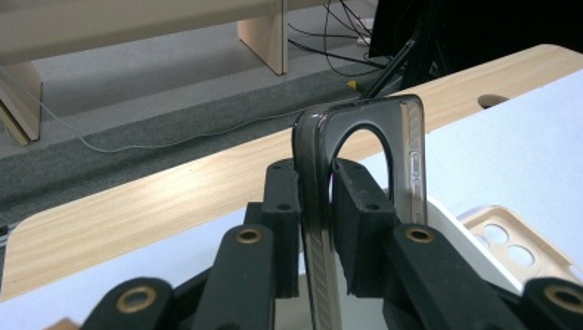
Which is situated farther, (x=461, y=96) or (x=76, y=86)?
(x=76, y=86)

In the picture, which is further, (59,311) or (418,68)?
(418,68)

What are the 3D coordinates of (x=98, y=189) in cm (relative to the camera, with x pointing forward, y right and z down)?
(119.5, -73.1, 9.2)

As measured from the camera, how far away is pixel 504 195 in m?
0.283

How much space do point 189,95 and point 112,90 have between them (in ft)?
1.376

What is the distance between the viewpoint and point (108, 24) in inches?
48.99

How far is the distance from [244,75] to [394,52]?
0.796 meters

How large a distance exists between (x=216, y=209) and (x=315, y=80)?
5.040 ft

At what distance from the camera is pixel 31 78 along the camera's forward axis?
1.578 meters

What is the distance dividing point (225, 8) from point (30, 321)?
146.8cm

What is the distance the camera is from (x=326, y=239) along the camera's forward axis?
0.325 feet

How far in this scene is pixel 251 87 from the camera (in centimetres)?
169.2

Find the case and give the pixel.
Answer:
(359, 125)

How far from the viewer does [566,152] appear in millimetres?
325

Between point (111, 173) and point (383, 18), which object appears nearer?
point (111, 173)

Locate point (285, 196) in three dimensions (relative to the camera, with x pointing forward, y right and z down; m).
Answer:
(0.084, -0.002, 0.008)

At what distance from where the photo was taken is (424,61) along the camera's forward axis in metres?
1.421

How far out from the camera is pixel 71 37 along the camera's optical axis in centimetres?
121.2
